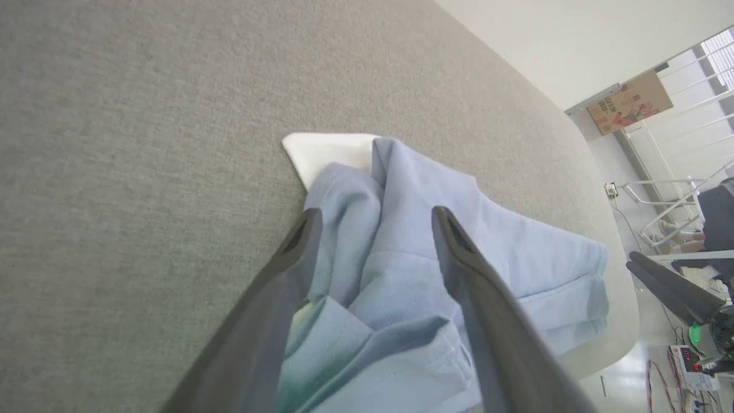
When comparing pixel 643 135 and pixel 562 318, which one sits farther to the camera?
pixel 643 135

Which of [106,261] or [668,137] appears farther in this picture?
[668,137]

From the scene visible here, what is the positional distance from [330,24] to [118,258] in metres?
0.203

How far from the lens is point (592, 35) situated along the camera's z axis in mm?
1146

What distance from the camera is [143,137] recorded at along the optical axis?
12.7 centimetres

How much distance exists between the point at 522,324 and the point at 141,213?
0.486ft

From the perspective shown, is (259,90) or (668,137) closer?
(259,90)

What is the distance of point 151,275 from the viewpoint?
4.65 inches

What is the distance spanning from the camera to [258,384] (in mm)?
58

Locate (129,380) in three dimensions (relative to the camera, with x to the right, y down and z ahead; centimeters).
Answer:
(-9.6, 7.4, 10.7)

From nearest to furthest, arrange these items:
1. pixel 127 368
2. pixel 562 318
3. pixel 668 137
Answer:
pixel 127 368 < pixel 562 318 < pixel 668 137

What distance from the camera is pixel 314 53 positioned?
196mm

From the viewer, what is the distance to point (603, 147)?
2.328 m

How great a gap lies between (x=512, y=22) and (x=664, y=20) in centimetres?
64.1

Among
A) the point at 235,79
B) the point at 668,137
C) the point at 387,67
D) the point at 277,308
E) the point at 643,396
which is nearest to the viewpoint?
the point at 277,308

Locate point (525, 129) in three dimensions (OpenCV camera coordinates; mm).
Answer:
(216, -92, 378)

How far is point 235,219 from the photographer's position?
14.2cm

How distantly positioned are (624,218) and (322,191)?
267.9 centimetres

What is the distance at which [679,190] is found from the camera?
253.5cm

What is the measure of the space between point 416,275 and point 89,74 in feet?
0.579

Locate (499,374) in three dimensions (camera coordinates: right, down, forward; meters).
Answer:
(0.027, 0.036, 0.056)

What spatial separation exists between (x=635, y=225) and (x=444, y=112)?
2746 mm

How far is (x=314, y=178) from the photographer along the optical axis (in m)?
0.166
